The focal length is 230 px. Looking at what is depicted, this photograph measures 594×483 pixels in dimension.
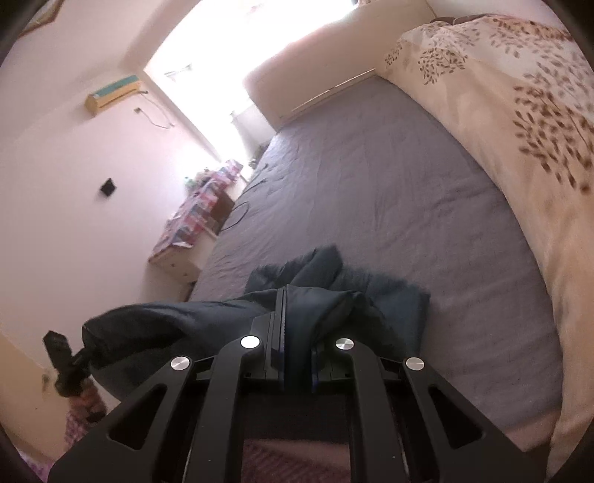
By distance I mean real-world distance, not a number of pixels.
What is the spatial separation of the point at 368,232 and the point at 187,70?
399.9cm

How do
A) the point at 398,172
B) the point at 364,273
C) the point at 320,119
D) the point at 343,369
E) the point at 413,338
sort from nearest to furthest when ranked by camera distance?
the point at 343,369 → the point at 413,338 → the point at 364,273 → the point at 398,172 → the point at 320,119

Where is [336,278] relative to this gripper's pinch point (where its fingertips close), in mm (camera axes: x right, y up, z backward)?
(81, -33, -321)

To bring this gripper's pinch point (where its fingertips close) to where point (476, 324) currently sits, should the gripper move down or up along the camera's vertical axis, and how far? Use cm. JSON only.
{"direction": "down", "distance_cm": 8.3}

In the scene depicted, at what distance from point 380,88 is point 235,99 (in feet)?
9.570

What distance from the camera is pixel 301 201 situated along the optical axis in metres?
0.781

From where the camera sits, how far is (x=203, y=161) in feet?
8.676

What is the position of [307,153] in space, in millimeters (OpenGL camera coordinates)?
(62, 435, -1043)

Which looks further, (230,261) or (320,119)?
(320,119)

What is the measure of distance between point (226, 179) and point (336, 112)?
132.1cm

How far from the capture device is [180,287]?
1.949m

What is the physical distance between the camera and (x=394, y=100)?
2.921 feet

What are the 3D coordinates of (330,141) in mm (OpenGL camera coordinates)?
(162, 472, -976)

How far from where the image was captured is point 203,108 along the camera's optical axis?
2837 millimetres

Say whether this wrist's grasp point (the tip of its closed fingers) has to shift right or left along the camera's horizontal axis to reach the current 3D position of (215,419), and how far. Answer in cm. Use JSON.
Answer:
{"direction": "left", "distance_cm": 2.3}

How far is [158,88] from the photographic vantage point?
206.9 cm

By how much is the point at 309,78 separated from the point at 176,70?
2.580 meters

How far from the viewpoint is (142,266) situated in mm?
1678

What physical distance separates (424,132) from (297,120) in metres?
1.280

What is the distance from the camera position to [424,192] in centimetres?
46.6

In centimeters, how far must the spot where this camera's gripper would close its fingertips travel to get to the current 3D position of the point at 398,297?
26.5

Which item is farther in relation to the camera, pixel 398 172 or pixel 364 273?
pixel 398 172

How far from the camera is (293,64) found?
142.1cm

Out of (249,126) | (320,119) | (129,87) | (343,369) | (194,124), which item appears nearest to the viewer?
(343,369)

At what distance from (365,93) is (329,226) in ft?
3.716

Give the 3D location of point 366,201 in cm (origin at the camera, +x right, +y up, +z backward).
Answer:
(18.7, 11.2, -57.1)

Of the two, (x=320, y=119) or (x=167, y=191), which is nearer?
(x=320, y=119)
